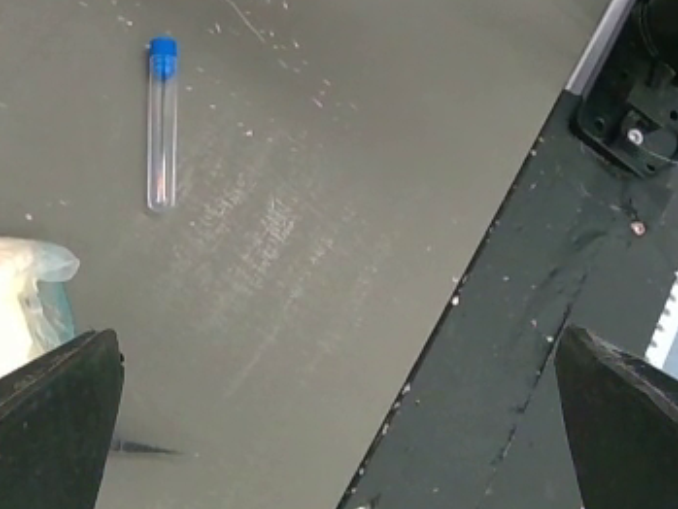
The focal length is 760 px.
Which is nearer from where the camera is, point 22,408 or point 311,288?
point 22,408

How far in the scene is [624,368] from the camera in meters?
0.117

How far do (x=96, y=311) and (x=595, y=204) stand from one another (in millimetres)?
280

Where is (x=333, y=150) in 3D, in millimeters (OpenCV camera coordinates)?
(-3, -54, 392)

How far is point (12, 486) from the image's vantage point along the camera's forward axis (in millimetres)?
102

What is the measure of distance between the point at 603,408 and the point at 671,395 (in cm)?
2.0

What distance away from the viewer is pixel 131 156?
0.356 meters

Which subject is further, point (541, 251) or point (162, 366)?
point (541, 251)

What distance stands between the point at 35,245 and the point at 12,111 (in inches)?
2.76

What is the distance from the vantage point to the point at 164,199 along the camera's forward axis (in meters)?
0.358

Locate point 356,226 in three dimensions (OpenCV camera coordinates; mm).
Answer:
(9, -14, 389)

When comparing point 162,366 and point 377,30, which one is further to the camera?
point 377,30

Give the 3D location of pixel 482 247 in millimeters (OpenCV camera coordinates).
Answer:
(77, -4, 410)

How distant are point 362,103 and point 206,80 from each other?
0.083 m

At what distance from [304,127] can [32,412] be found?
0.296m

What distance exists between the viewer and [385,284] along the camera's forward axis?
0.388 m

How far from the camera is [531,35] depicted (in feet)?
1.474

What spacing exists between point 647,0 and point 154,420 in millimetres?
374

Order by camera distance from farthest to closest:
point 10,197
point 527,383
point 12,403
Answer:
point 527,383, point 10,197, point 12,403

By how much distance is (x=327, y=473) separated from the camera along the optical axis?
35.9cm

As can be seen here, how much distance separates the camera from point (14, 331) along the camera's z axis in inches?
11.99

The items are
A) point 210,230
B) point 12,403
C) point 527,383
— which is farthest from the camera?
point 527,383

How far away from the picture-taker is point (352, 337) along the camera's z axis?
0.376 metres
